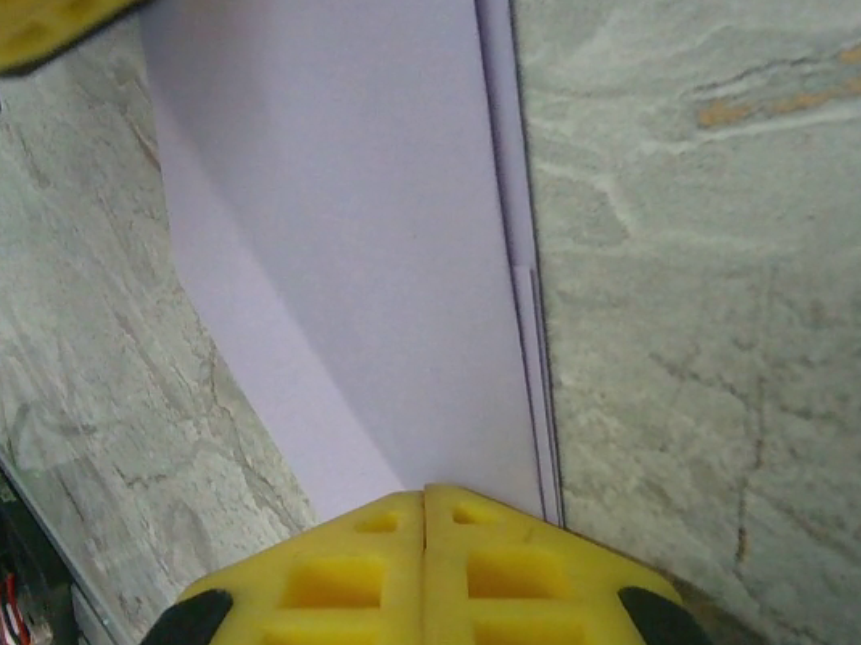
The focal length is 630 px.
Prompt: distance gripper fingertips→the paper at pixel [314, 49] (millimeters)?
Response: 74

